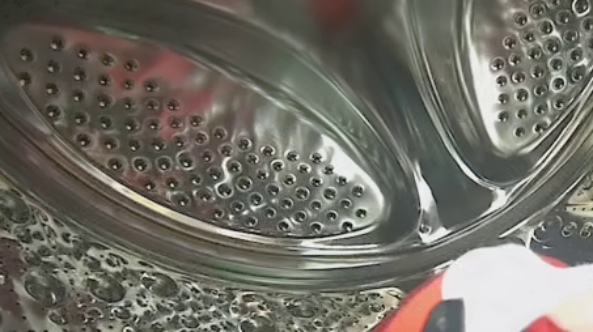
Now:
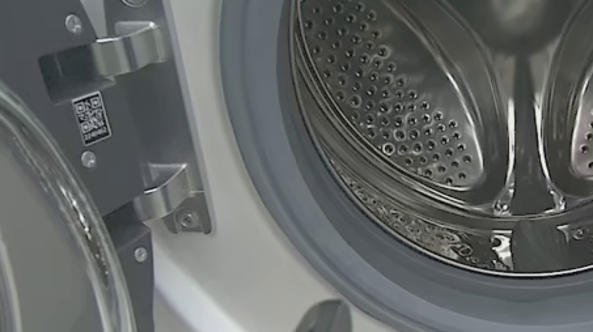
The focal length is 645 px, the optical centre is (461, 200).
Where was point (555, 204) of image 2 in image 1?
[494, 198]
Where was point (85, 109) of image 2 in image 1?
out of view
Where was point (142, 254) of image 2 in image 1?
out of view
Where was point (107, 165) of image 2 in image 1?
out of view
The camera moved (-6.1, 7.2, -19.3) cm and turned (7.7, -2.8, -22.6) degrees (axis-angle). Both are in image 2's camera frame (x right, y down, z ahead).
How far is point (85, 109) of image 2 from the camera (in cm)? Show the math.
Same point in image 1: out of view, so can't triangulate
Depth by eye ≈ 25.2 cm
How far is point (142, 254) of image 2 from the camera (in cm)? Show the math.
Same point in image 1: out of view, so can't triangulate
Depth by eye ≈ 29.3 cm
